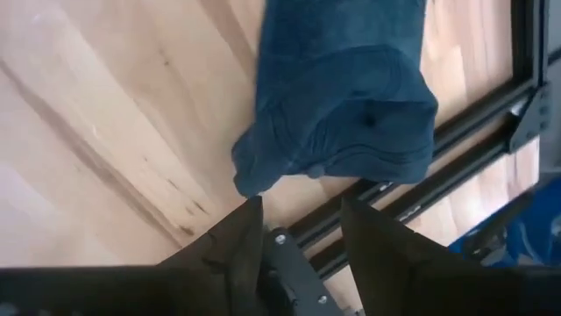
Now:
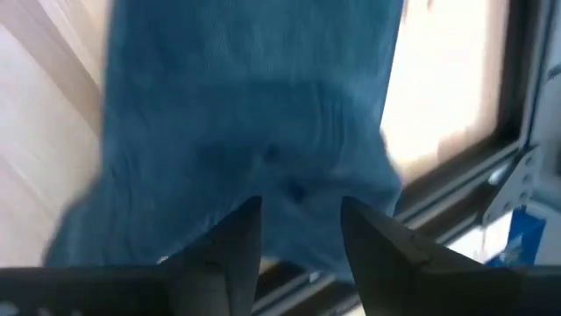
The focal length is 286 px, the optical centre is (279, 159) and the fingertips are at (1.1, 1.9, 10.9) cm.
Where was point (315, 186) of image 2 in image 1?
[383, 112]
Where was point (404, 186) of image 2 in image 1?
[439, 123]
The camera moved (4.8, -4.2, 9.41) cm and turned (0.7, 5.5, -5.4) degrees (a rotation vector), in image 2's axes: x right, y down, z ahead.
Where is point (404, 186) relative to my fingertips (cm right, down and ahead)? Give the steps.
Same point in image 1: (439, 123)
Lens distortion: small
Without the rotation = (439, 123) rotated by (-0.7, -5.5, 5.4) degrees = (407, 141)
Parallax in y = 141 - 186 = -45 px
Pixels from centre = 141 - 159 = -18 px
Depth = (focal length * move down - pixels from centre * move ahead) / parallax = (286 * (-4.2) - (-18) * 9.41) / (-45) = (-1201.2 - (-169.38)) / (-45) = -1031.82 / (-45) = 22.9 cm
Right of the camera = (x - centre x) * depth / focal length = (404 - 279) * 22.9 / 286 = 10.0 cm
Down from the camera = (y - centre y) * depth / focal length = (186 - 159) * 22.9 / 286 = 2.2 cm
From the fingertips = (right, down, depth) - fingertips = (10.0, 2.2, 22.9) - (1.1, 1.9, 10.9) = (8.9, 0.3, 12.0) cm
Is that point where the fingertips would close? no
